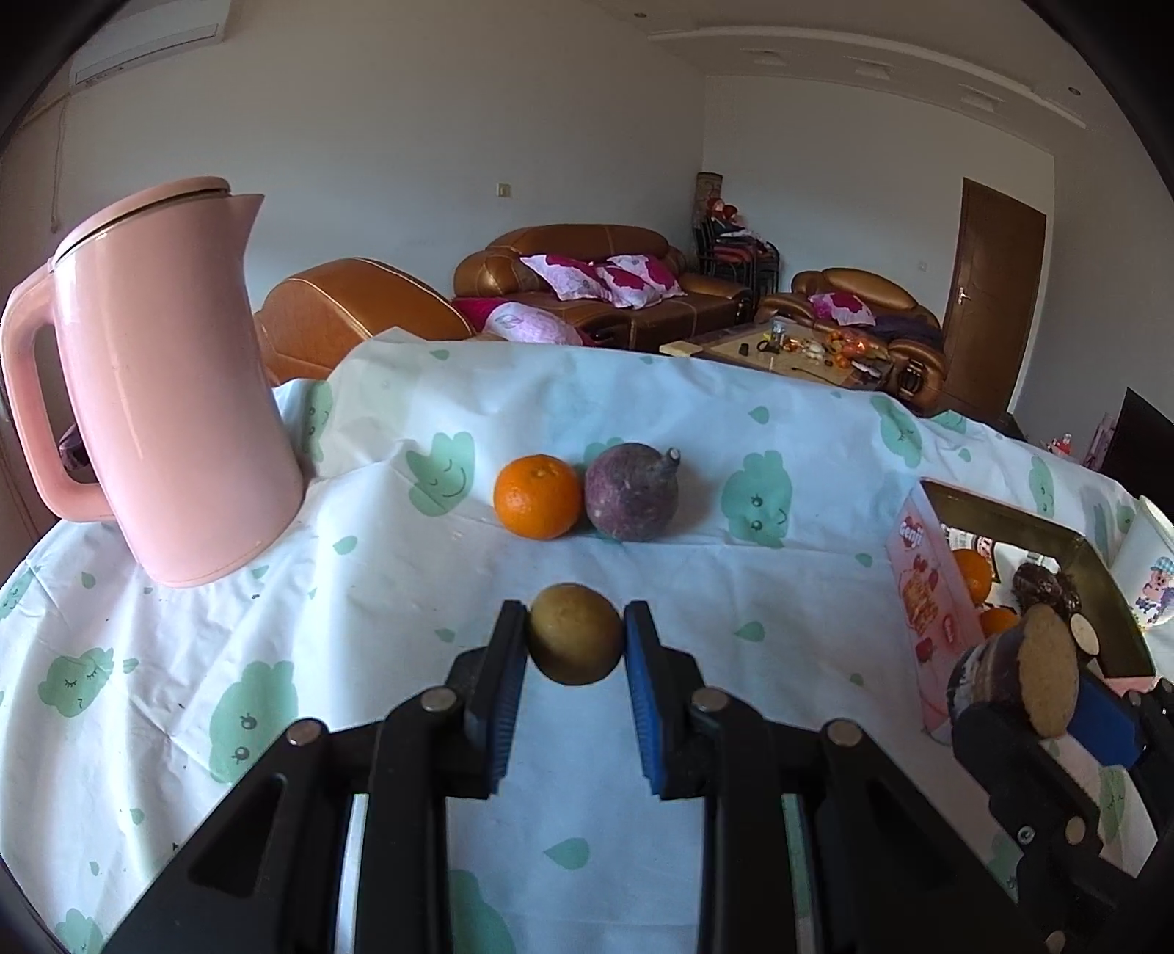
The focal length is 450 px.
If a function returns true when its first argument is farther from the camera, does `check(the tall pink kettle, the small brown round fruit at pixel (577, 630))` return true?

Yes.

After a left-right mirror of this image, would the tall pink kettle sit in the right or left half?

Right.

With a single light equally far from each, which of the small brown round fruit at pixel (577, 630) or the purple fruit at pixel (629, 485) would shade a bigger patch of the surface behind it?

The purple fruit.

If the purple fruit at pixel (629, 485) and the small brown round fruit at pixel (577, 630) were slid sideways until both sat on one line of sight from the camera, which would block the view of the other, the small brown round fruit at pixel (577, 630) or the purple fruit at pixel (629, 485)?

The small brown round fruit.

If the photo is flipped horizontally, on which side of the purple fruit at pixel (629, 485) would the tall pink kettle appear: left or right?

Right.

Would the purple fruit at pixel (629, 485) slide through a gap that the small brown round fruit at pixel (577, 630) only barely fits through?

No.

